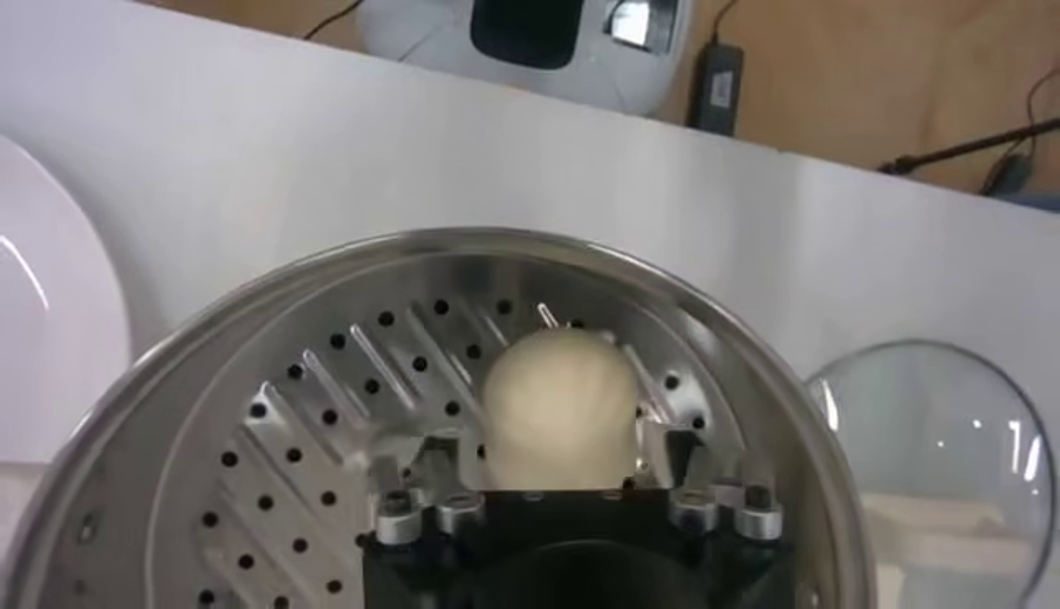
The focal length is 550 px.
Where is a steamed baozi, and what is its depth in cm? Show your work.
Position in the image: (562, 406)
Endpoints: (484, 408), (636, 408)
Size in the image = 636 - 484 = 152 px
Real size ~ 6.1 cm
Distance from the camera = focal length * real size / size in the image = 550 * 6.1 / 152 = 22.1 cm
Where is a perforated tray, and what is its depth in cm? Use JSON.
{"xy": [317, 431], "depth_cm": 24.0}
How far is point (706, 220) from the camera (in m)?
0.413
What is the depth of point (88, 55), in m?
0.348
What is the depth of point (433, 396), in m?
0.246
